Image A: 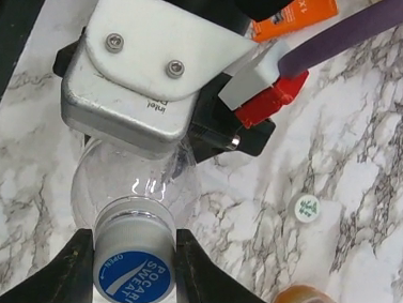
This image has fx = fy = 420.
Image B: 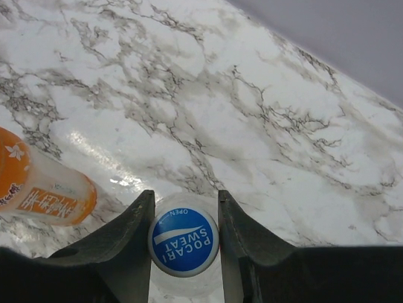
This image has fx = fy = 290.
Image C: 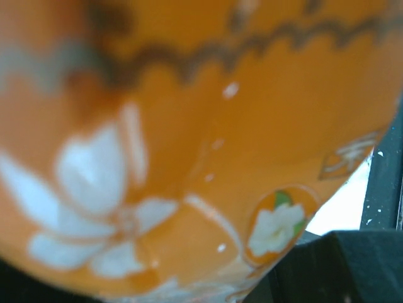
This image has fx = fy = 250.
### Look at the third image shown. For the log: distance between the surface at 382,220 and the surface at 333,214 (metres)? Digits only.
0.048

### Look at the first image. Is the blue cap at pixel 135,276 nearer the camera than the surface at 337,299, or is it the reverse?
blue cap at pixel 135,276

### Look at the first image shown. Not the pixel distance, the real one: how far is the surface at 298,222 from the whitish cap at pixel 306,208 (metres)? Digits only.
0.020

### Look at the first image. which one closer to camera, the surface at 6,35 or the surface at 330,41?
surface at 330,41

